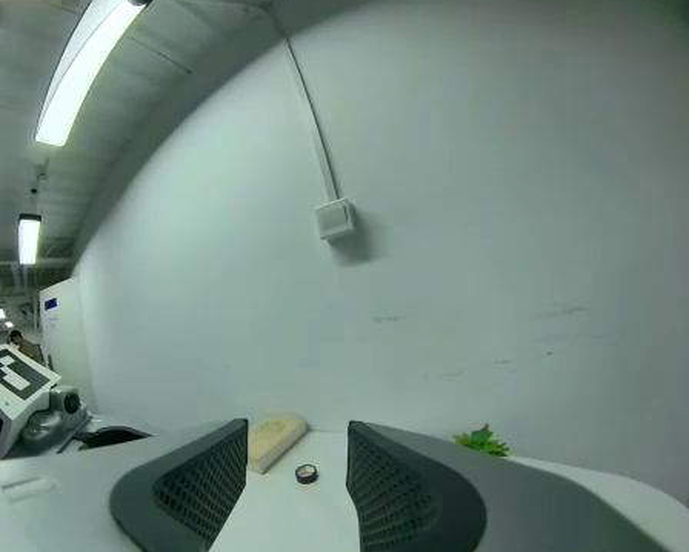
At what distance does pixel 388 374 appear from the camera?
1.806 ft

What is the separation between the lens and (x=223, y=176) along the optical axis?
77.2 centimetres

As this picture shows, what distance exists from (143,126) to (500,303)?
209.5cm

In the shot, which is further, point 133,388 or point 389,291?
point 133,388

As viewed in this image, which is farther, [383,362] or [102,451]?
[383,362]

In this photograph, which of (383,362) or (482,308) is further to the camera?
(383,362)

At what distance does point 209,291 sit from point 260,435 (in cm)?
54.7

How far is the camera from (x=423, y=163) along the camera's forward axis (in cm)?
55.6

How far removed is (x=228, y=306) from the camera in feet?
2.399

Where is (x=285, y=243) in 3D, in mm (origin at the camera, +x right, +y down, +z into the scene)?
(-170, -97, 665)

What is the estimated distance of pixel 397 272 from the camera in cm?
56.3

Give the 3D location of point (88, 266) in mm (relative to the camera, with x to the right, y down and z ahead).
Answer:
(-2485, -211, 1465)

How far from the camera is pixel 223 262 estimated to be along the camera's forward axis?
74.8 cm

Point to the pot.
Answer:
(308, 474)

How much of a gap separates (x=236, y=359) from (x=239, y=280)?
0.280m

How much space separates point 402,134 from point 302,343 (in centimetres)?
62.2

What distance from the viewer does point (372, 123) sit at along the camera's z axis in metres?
0.599

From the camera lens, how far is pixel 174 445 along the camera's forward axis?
0.056 m
